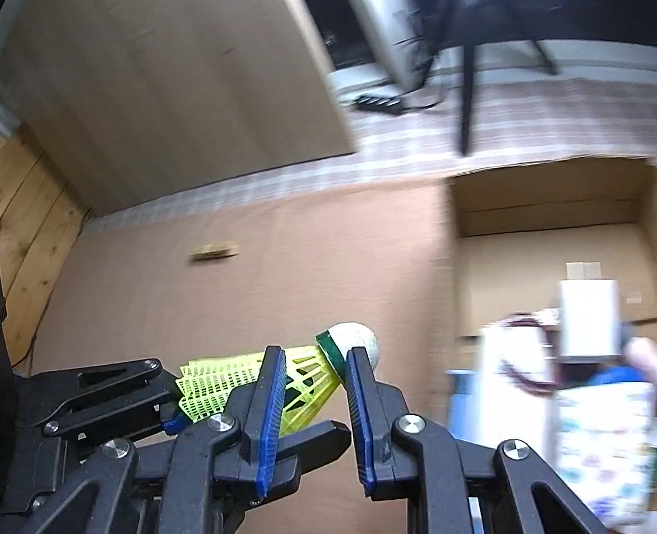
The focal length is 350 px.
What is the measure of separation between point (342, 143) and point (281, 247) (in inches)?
5.05

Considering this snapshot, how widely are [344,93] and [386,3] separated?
14.9cm

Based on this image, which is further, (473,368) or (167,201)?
(167,201)

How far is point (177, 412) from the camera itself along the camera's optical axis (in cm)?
11.1

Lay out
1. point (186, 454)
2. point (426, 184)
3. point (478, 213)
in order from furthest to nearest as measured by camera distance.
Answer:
point (426, 184) > point (478, 213) > point (186, 454)

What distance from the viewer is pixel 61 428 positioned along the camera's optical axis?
0.086m

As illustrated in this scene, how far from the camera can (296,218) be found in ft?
1.101

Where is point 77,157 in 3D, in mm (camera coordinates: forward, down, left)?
(468, -194, 440)

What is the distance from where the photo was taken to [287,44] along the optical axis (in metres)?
0.272

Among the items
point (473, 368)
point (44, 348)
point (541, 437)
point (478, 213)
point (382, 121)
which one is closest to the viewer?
point (541, 437)

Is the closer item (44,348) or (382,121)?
(382,121)

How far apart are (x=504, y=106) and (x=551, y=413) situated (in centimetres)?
30.2

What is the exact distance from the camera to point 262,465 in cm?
7.0

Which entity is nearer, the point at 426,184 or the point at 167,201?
the point at 426,184

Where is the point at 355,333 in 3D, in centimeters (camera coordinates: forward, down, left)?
(13.5, 2.6, -1.1)

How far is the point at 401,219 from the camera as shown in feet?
0.927

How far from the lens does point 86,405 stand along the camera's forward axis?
4.10 inches

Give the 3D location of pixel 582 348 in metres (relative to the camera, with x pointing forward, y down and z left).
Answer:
(0.151, 0.045, -0.142)

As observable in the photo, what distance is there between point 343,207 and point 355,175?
43mm

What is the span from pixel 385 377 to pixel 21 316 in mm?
696

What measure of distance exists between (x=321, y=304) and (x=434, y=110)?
24.6 cm

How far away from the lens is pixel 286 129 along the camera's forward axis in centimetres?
35.1

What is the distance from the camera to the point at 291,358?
130mm
